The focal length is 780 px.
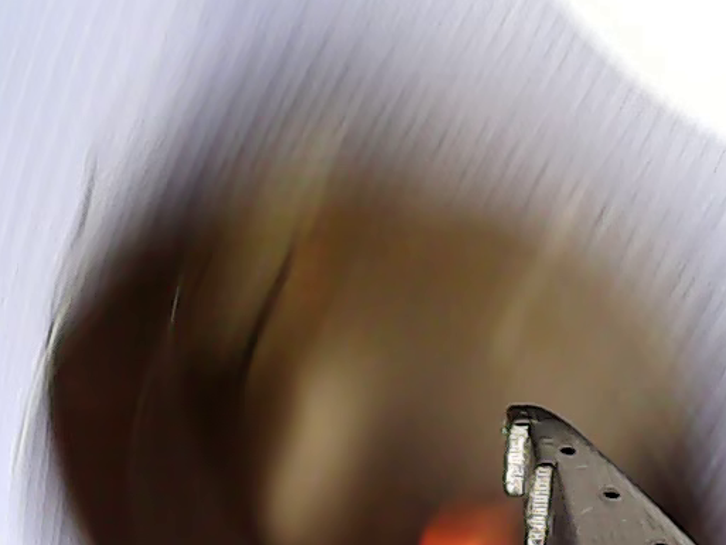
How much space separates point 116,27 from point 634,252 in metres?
0.160

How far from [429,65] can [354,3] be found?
1.07 inches

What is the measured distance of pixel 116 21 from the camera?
7.80 inches

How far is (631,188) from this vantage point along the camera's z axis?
20.7 cm

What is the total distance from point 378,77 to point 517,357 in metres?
0.086

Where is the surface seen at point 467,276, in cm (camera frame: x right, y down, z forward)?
(2.8, 0.1, 21.0)

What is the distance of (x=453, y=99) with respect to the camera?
20.8cm

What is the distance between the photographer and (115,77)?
20.3 cm

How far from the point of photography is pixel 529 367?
0.212m

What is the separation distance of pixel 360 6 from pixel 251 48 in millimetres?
32

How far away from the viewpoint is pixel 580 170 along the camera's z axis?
0.687 feet

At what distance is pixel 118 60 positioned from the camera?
201 mm

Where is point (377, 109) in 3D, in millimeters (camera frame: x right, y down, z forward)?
(4, -45, 210)

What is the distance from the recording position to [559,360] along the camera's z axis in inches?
8.32

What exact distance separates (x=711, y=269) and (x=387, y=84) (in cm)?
10.6

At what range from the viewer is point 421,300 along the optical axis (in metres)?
0.210

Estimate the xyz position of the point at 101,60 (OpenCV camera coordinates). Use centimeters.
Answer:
(-7.5, -6.0, 20.1)
